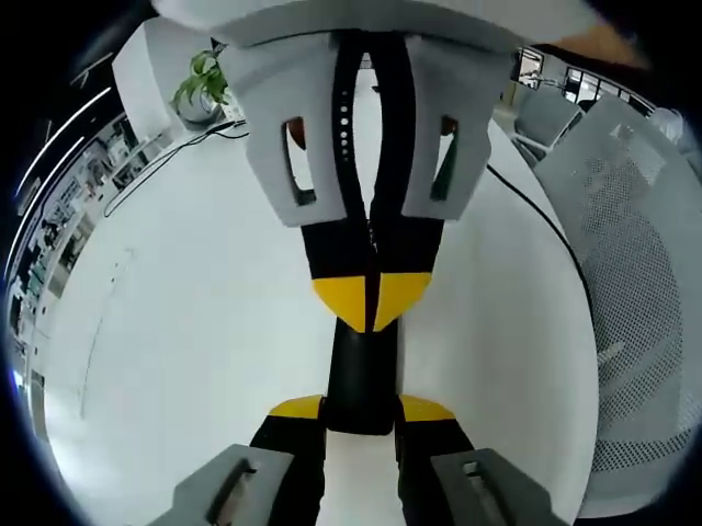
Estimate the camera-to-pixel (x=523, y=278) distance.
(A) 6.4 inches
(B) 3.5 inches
A

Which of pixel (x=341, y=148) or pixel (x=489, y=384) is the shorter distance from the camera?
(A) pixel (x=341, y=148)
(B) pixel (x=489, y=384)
A

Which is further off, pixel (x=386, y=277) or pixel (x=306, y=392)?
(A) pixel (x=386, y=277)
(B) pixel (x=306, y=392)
B

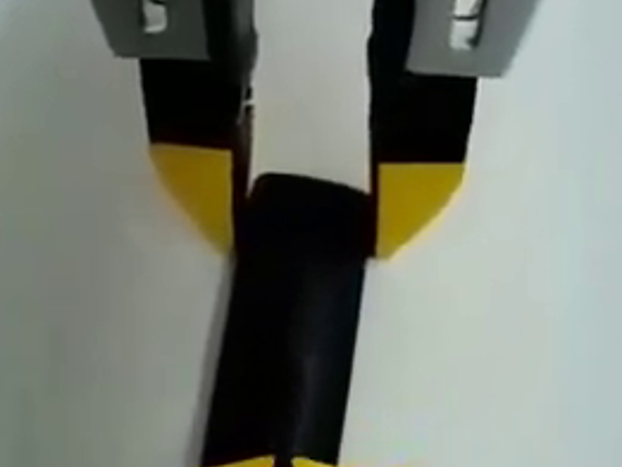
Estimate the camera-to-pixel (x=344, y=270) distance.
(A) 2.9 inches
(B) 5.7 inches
B

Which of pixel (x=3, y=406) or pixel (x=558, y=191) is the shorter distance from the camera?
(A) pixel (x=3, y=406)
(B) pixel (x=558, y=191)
A

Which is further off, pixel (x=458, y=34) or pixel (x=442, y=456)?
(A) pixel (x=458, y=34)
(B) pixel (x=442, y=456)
B

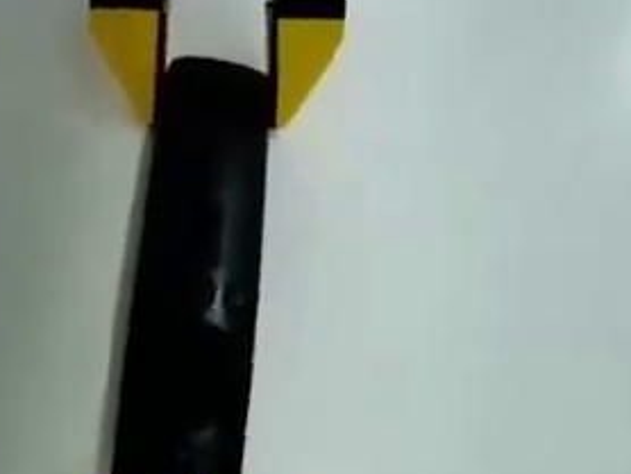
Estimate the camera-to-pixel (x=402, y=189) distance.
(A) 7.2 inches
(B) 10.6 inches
A

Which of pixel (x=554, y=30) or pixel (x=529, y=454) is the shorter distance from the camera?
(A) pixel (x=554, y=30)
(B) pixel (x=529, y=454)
B

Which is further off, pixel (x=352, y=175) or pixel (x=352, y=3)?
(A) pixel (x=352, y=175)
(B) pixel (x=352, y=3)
B

